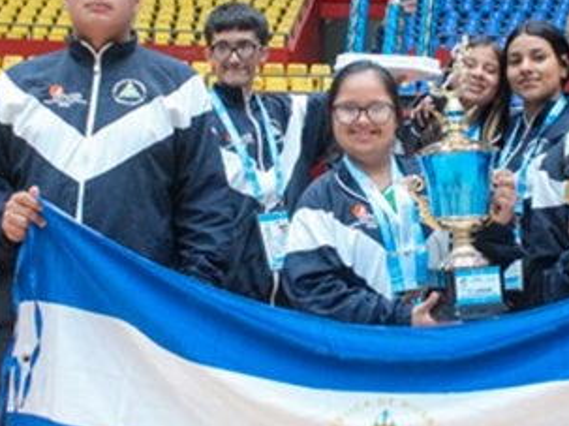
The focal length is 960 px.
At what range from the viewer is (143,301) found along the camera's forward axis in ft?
6.68

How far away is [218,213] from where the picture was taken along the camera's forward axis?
217cm

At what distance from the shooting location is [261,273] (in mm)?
2896

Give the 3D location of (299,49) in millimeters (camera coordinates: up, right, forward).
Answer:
(2913, 270, 16949)

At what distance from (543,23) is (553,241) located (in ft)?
2.89

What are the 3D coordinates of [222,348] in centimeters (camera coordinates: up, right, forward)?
(-28, -13, 199)

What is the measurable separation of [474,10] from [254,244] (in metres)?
15.5

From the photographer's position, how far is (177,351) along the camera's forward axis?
2024mm

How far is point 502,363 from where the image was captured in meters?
1.89

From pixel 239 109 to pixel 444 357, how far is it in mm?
1385

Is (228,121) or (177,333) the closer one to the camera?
(177,333)

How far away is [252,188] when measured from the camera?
9.54ft

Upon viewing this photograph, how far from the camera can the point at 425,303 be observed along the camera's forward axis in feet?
6.74

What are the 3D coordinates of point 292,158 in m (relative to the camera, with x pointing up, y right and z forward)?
(0.18, 0.03, 3.11)

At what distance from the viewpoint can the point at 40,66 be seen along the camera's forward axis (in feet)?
7.08

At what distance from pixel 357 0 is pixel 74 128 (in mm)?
2525

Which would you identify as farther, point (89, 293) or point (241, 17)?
point (241, 17)

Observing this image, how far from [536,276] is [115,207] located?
0.93m

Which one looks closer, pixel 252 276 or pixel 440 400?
pixel 440 400

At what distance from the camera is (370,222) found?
2151 mm

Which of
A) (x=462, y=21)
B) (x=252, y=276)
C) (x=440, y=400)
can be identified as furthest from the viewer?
(x=462, y=21)

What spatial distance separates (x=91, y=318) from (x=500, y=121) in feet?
4.44

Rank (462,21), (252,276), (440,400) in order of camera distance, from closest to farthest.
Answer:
1. (440,400)
2. (252,276)
3. (462,21)
